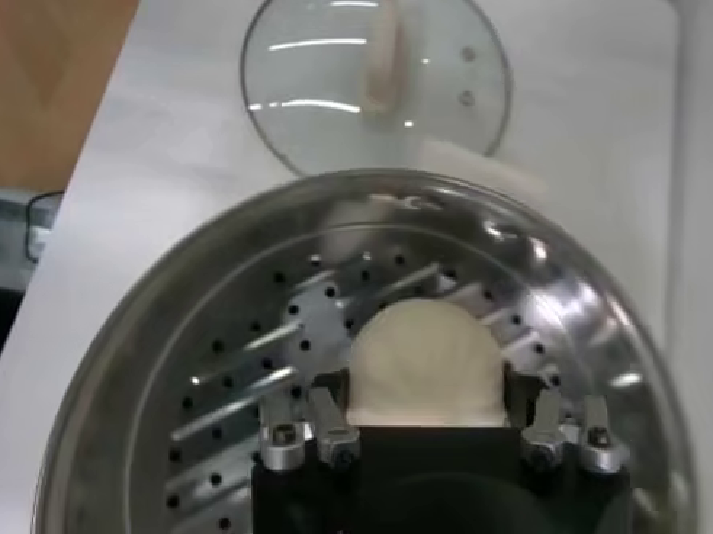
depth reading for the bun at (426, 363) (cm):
22.3
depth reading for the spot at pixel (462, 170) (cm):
27.5
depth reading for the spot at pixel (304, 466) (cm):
15.0
